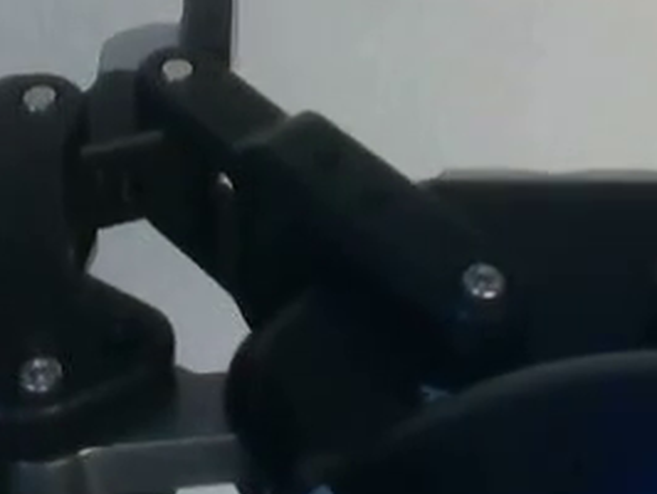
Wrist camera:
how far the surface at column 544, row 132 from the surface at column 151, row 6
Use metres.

about 0.159 m

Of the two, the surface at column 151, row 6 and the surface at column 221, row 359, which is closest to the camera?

the surface at column 151, row 6

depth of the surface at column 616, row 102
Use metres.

about 0.575 m

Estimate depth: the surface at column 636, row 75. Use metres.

about 0.567 m

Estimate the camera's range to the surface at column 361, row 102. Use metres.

about 0.573 m

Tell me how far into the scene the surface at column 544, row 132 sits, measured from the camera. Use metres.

about 0.583 m

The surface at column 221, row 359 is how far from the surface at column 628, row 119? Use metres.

about 0.200 m

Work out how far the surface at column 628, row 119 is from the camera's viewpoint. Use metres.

about 0.579 m

